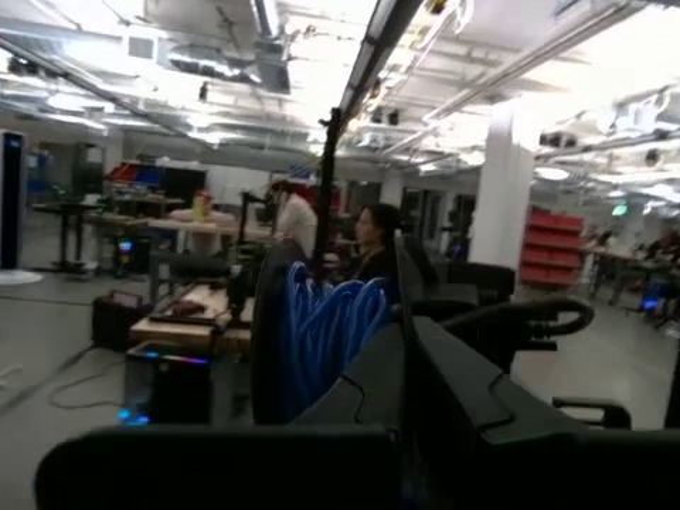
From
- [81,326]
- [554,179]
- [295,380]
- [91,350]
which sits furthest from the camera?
[554,179]

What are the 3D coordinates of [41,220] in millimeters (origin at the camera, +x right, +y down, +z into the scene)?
(-3553, -413, 5641)

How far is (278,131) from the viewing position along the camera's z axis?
5798mm

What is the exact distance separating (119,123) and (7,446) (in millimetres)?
4516

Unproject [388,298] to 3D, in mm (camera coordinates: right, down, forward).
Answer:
(12, 10, 108)

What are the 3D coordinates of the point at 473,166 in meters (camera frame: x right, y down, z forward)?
(1.662, -1.095, 5.603)

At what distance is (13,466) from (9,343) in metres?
1.669

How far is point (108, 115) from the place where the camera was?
5.791 meters

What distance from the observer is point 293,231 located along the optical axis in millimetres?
3660

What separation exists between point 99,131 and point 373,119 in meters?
3.381

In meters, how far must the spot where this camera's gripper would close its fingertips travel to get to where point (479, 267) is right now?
0.216

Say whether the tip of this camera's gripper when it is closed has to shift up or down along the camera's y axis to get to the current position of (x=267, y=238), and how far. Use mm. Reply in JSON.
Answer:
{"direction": "up", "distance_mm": 143}

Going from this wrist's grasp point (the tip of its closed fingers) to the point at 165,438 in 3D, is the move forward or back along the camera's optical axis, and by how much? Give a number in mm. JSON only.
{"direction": "back", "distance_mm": 73}

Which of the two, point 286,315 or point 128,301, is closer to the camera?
point 286,315

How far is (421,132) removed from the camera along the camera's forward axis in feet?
18.596

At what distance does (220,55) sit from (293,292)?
5.462 meters

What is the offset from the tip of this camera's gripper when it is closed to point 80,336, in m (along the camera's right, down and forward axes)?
(-2.088, 0.632, 3.645)

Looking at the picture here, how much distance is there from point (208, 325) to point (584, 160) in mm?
5112

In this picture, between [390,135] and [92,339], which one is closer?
[92,339]

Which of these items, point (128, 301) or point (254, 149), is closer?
point (128, 301)

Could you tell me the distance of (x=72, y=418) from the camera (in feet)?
8.397

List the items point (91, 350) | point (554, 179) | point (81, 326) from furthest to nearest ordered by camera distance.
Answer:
point (554, 179), point (81, 326), point (91, 350)

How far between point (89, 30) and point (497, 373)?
5.818m

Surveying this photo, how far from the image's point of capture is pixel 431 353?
3.26 inches

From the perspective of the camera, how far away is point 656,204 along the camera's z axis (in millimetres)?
5261

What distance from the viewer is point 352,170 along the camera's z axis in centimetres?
594.2

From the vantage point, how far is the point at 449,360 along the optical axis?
7.9cm
